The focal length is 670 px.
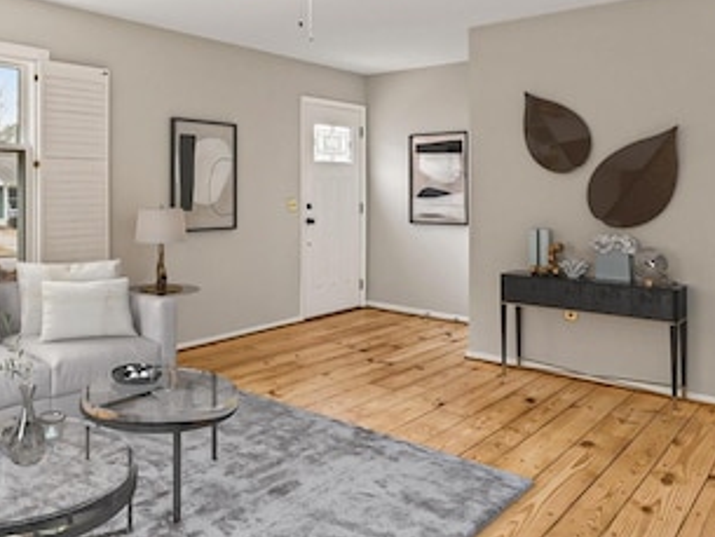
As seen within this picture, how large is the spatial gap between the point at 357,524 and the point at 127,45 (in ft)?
12.0

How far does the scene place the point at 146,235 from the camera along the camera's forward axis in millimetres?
4502

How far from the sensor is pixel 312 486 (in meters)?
3.18

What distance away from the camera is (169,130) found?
513 centimetres

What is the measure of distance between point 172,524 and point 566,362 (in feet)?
11.2

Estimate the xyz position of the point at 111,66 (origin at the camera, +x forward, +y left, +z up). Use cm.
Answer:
(461, 182, 148)

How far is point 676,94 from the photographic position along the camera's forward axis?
185 inches

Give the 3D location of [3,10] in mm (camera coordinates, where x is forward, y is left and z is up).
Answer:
(3859, 2286, 1663)

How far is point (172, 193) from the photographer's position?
17.1 feet

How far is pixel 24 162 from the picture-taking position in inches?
161

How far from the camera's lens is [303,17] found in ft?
15.9

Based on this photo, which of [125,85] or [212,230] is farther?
[212,230]

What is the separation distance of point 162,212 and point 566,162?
287 cm

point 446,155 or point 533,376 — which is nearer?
point 533,376

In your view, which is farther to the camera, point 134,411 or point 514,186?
point 514,186

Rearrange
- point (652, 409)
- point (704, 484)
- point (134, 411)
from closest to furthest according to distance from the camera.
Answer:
point (134, 411) < point (704, 484) < point (652, 409)

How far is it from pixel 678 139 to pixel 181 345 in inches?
149

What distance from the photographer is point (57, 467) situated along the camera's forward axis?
7.46 ft

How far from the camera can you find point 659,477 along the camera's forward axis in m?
3.65

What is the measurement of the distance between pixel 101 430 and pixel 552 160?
373cm

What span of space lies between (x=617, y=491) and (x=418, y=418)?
3.65 ft

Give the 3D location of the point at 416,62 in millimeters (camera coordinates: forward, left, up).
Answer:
(6762, -551, 2070)

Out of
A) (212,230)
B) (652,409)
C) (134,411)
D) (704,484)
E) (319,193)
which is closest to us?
(134,411)
